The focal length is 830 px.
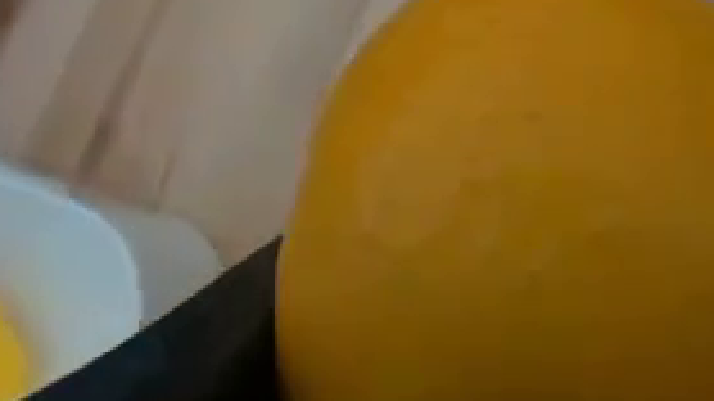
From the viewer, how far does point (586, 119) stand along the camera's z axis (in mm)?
67

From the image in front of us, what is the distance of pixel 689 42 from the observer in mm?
71

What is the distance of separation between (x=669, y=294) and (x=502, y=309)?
0.013 metres

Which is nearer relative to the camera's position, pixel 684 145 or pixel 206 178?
pixel 684 145

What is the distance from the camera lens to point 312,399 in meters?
0.074

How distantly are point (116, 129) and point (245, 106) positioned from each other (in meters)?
0.046

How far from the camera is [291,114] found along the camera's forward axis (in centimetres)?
28.7

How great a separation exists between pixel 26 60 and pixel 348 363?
10.69 inches

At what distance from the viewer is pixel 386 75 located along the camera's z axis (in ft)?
0.250

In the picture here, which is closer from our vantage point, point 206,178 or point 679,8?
point 679,8

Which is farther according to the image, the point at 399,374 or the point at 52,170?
the point at 52,170

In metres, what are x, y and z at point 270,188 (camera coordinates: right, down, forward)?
(-0.028, -0.004, 0.288)

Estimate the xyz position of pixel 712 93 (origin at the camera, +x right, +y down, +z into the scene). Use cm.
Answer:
(3.1, -0.9, 6.9)

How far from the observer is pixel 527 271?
66 mm

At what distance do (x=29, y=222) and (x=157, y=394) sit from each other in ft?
0.840

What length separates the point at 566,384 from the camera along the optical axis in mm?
66

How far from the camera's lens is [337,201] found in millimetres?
74

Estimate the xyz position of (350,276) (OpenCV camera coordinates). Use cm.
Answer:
(0.0, 0.6, 7.1)

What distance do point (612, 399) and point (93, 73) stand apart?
0.882 ft

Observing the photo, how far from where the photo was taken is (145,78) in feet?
0.981

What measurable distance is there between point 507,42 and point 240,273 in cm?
3.9
